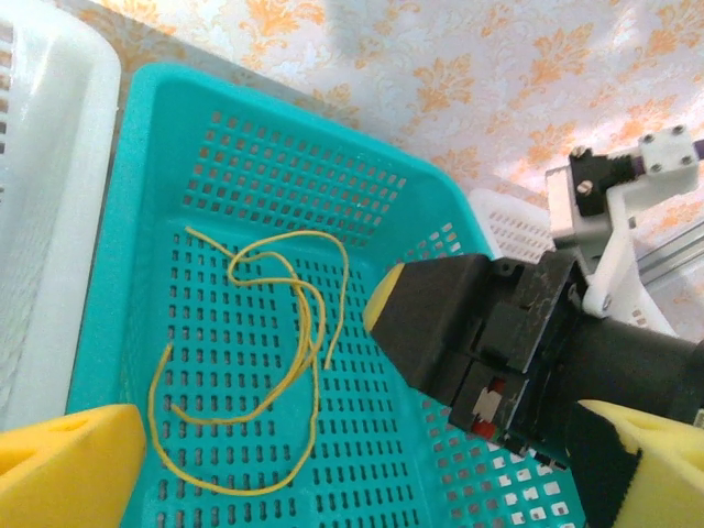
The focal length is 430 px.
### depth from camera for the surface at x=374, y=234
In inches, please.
15.6

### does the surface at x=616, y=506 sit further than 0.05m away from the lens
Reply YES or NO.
YES

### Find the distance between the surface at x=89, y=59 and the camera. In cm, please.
23.0

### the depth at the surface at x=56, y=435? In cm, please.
7.7

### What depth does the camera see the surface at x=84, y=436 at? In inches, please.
3.0

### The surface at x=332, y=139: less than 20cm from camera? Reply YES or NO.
NO

